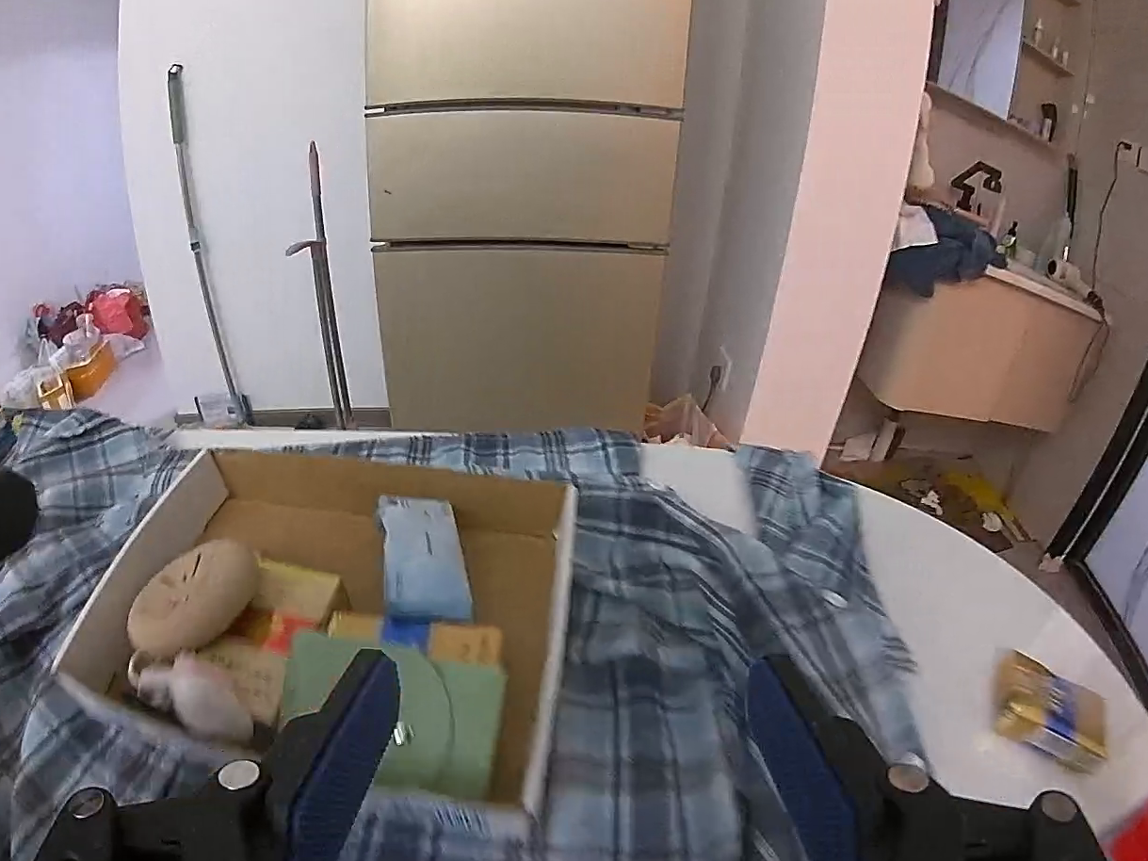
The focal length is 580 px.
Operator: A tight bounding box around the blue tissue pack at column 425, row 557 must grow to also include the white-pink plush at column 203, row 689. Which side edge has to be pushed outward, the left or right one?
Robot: left
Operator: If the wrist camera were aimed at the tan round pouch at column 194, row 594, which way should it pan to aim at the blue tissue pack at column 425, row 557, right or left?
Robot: right
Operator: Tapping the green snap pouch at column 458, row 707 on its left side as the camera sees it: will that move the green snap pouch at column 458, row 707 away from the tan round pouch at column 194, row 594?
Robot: yes
